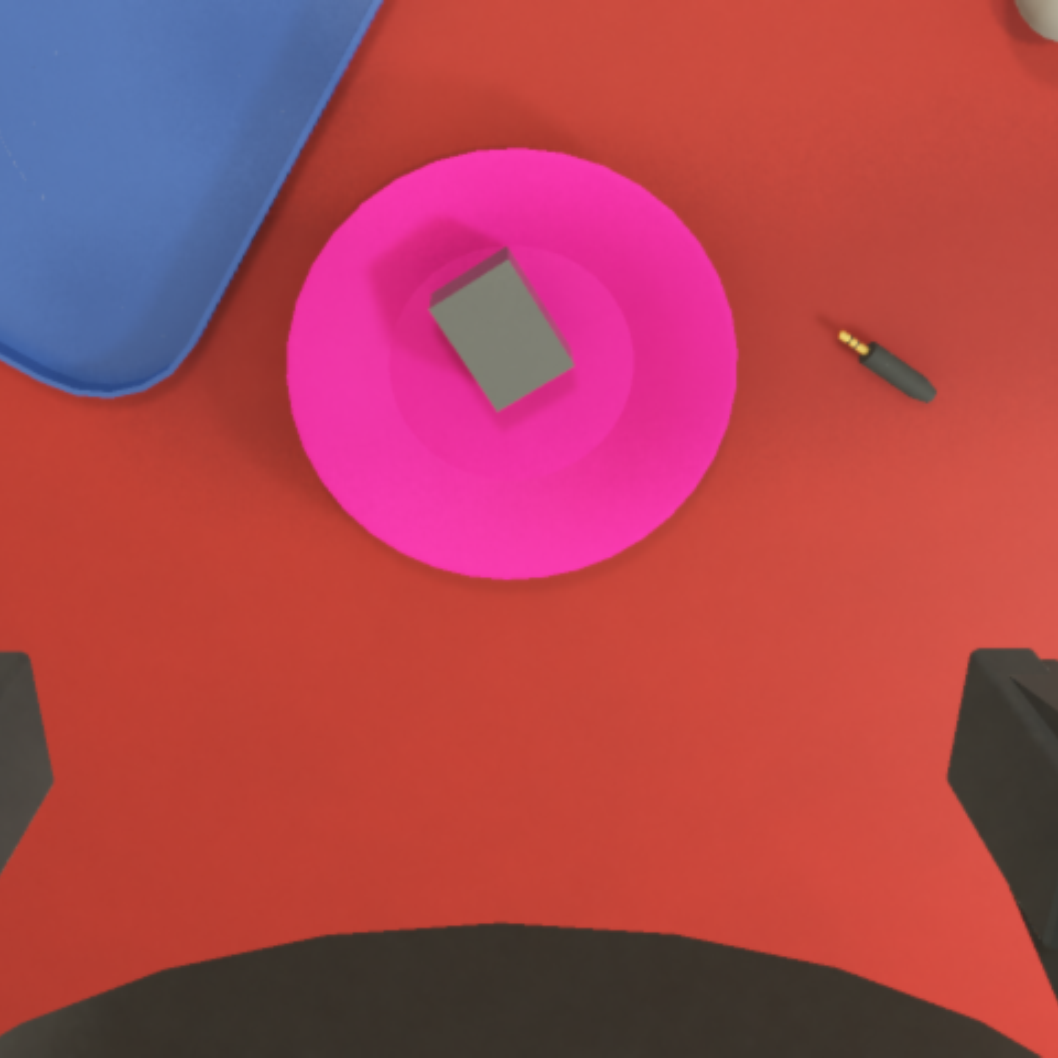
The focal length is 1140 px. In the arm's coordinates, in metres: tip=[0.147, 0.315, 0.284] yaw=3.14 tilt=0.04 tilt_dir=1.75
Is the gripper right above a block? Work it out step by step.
Block: pixel (501, 329)
Where the gripper would land: (491, 198)
Gap right in the picture ≈ 0.003 m
Gap up in the picture ≈ -0.043 m
Picture right, in the arm's axes = (cos(yaw), sin(yaw)) = (cos(3.14), sin(3.14)) = (-1.000, 0.002)
Picture up, in the arm's axes = (-sin(yaw), cos(yaw)) = (-0.002, -1.000)
Move = gap right · picture right + gap up · picture up = 0.003 · (-1.000, 0.002) + (-0.043) · (-0.002, -1.000) = (-0.003, 0.043) m
New position = tip + move = (0.147, 0.315) + (-0.003, 0.043) = (0.144, 0.358) m
Distance to move = √((-0.003)² + 0.043²) = 0.043 m
Lined up (within 0.02 m)? 0.043 ≥ 0.02, so no
